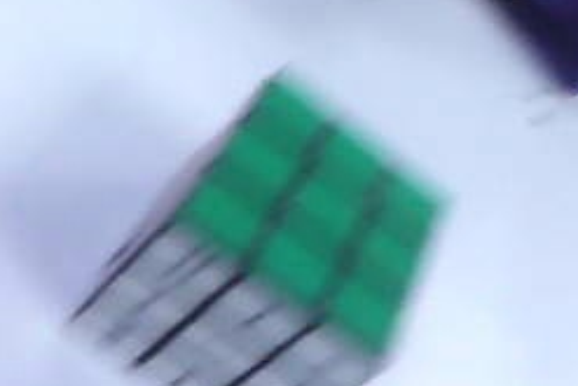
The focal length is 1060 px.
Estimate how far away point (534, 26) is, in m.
0.448
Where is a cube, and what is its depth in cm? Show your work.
Position in the image: (251, 305)
Edge pixels: (174, 197), (381, 360)
Apparent span = sqrt((381 - 174)^2 + (360 - 197)^2) = 263 px
Physical span ≈ 5.7 cm
Distance = focal length * physical span / apparent span = 1060 * 5.7 / 263 = 23.0 cm
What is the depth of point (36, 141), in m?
0.276
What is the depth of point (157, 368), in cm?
25.2
